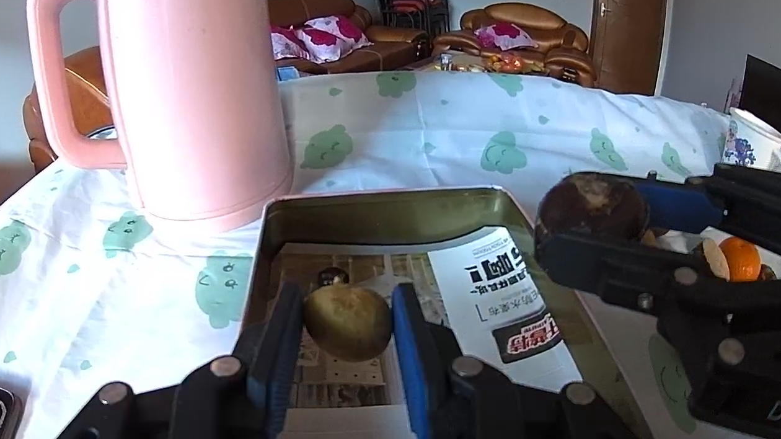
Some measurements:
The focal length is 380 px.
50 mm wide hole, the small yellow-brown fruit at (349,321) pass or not Yes
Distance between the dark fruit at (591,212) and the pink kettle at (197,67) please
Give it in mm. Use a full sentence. Measured in 3D, the distance from the dark fruit at (591,212) to the pink kettle at (197,67) is 229 mm.
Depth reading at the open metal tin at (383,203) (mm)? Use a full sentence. The distance from the camera to the open metal tin at (383,203) is 230 mm.
